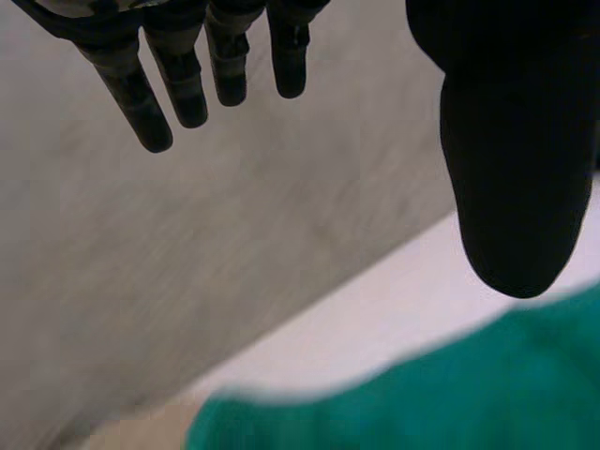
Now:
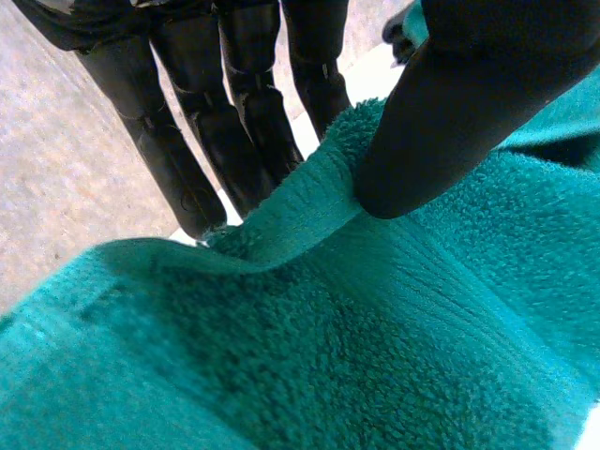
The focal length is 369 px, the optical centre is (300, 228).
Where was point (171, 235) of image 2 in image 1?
[303, 311]
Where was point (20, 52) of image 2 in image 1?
[223, 125]
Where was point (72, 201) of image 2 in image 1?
[227, 259]
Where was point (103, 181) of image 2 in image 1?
[257, 246]
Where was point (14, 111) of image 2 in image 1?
[205, 172]
